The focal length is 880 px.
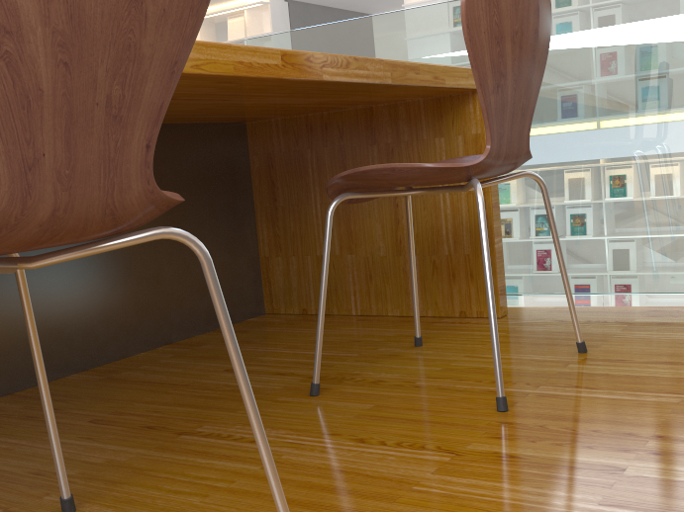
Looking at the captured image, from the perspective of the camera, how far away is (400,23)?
2315mm

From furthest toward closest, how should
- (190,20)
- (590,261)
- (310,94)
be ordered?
1. (590,261)
2. (310,94)
3. (190,20)

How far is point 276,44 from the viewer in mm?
2497

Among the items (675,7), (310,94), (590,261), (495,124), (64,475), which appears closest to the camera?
(64,475)

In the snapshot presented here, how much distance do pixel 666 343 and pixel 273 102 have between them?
3.09 feet

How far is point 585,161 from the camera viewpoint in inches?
84.4

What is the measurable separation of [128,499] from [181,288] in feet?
3.75

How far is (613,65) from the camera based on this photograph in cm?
209

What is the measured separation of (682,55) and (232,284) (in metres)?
1.27

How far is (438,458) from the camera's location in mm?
1201

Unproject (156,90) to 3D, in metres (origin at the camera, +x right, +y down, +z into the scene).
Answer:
(-0.17, -0.15, 0.80)

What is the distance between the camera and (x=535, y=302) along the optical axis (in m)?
7.33

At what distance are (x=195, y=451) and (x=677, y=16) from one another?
1460 mm

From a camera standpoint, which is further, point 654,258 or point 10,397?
point 654,258

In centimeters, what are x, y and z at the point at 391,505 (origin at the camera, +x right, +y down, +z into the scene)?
(6, 30, 105)

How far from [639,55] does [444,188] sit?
0.76 metres

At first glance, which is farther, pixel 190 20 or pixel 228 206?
pixel 228 206

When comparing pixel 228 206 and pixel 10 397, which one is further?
pixel 228 206

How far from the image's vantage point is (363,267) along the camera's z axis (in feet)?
7.71

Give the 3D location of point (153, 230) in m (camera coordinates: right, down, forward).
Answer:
(-0.18, -0.02, 0.83)

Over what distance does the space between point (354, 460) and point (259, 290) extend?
4.41 ft

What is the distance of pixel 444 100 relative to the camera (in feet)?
7.08

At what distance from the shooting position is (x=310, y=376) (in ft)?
5.71
